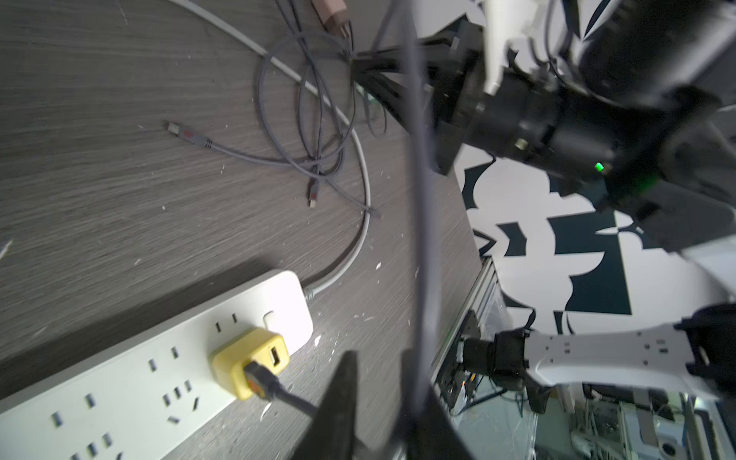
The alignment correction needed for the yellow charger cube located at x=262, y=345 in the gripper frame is 8.1 centimeters left and 7.0 centimeters down.
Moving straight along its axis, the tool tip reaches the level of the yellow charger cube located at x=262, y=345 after 6.4 centimeters.
